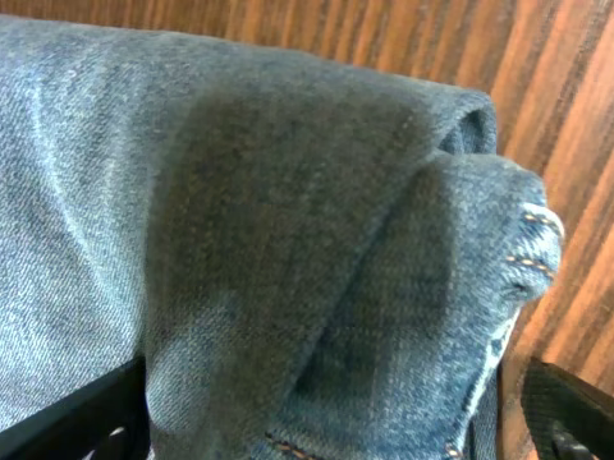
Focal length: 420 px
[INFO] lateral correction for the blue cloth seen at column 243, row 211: left
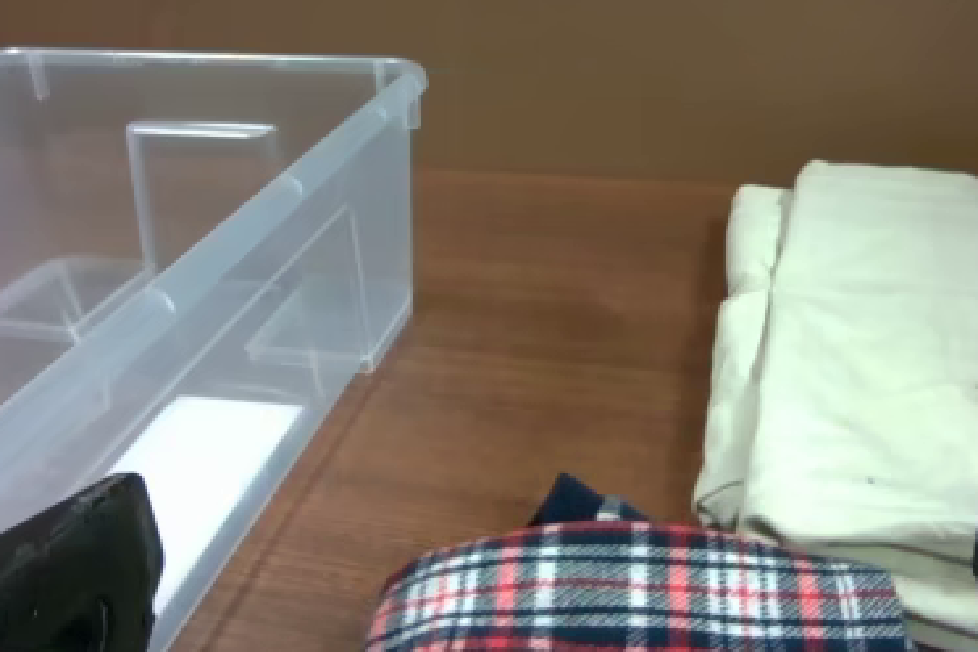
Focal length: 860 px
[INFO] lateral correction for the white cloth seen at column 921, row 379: right
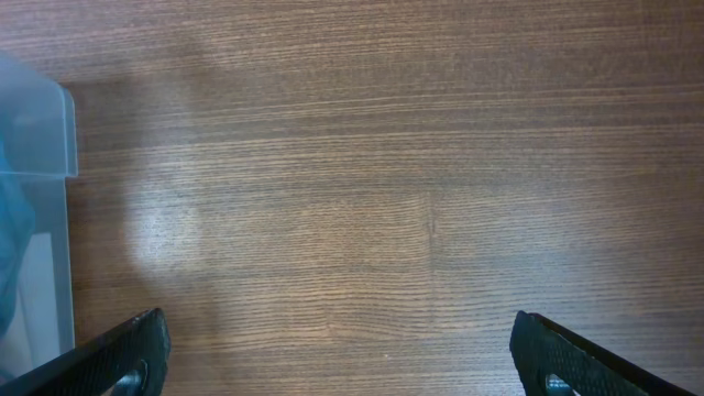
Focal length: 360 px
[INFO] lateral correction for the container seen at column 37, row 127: left
